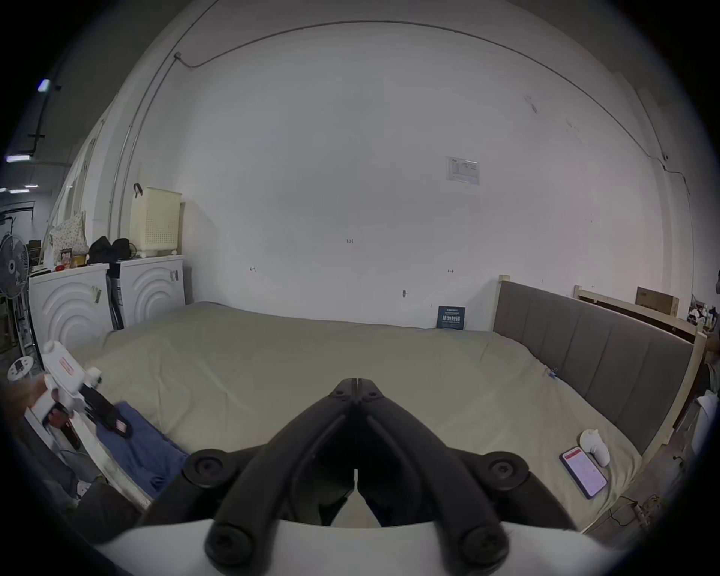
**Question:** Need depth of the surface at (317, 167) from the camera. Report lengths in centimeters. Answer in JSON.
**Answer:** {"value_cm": 116.2}

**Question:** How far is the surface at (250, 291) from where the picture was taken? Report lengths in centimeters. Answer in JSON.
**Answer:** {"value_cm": 131.6}

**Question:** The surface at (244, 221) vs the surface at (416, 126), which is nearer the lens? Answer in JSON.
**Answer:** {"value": "surface at (416, 126)"}

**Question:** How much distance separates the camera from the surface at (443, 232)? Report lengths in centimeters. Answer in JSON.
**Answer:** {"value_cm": 116.2}

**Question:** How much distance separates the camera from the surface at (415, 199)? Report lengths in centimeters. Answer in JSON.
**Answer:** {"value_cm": 114.7}

